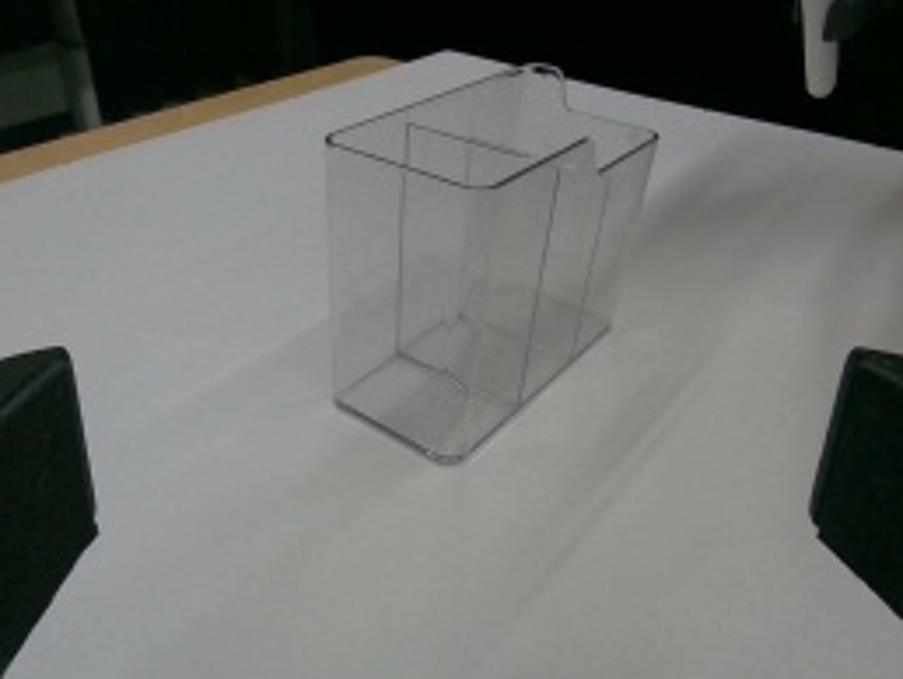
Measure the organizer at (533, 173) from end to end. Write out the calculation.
Actual size ≈ 13.8 cm
Edges: (491, 78), (491, 435)
Size in pixels = 435 − 78 = 357 px
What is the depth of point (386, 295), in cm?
24.8
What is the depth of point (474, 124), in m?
0.291
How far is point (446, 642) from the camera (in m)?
0.212
